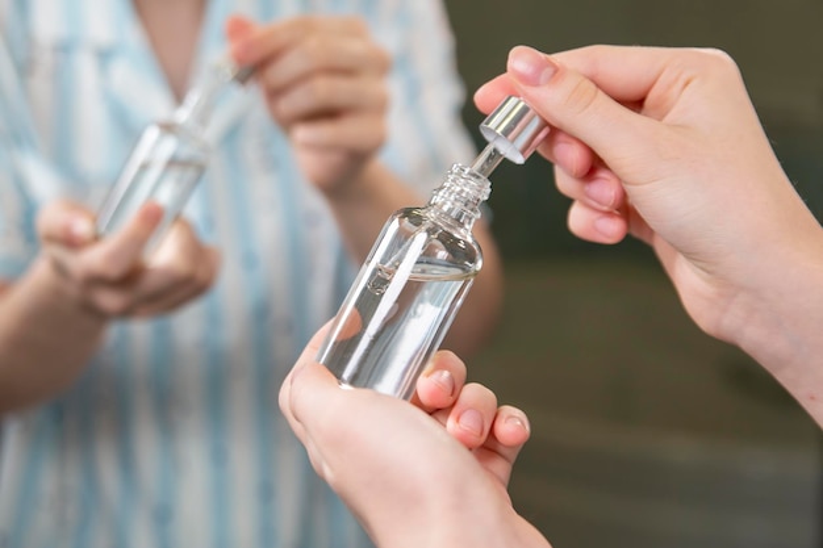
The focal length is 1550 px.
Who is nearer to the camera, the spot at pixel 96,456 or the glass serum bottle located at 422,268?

glass serum bottle located at 422,268

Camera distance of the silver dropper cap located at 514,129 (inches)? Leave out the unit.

19.6

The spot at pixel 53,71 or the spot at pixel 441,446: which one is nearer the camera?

spot at pixel 441,446

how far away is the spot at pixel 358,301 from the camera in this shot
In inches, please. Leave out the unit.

19.6

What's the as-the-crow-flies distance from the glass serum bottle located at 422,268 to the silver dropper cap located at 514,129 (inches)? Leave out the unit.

2.2

